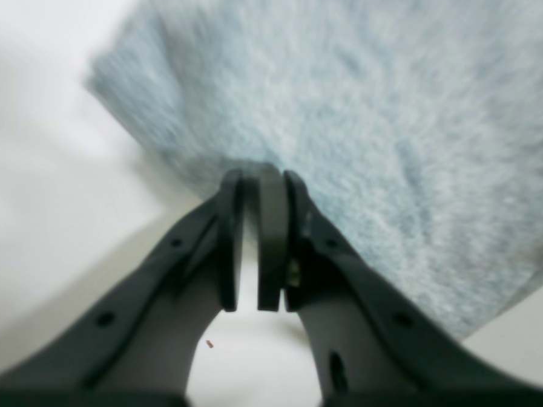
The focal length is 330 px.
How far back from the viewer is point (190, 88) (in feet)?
0.481

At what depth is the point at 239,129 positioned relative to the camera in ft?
0.494

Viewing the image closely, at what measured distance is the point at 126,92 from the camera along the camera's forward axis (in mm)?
142

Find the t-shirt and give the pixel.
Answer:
[398, 123]

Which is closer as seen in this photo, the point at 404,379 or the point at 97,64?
the point at 404,379

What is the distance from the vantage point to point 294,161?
0.155 m

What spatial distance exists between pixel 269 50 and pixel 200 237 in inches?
3.69

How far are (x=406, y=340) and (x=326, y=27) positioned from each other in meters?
0.125

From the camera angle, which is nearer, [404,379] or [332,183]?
[404,379]

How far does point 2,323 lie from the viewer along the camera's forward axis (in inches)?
6.67

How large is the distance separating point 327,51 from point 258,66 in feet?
0.098

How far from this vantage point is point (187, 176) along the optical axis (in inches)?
6.09

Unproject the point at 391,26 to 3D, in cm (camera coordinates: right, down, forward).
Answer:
(5.0, -7.4, 14.1)

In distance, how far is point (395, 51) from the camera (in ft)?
0.474

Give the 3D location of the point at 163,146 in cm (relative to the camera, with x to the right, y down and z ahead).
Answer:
(-5.0, -2.6, 15.0)

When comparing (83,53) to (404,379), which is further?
(83,53)

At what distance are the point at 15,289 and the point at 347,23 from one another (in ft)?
0.681

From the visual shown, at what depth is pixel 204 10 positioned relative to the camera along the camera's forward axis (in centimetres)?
13.7
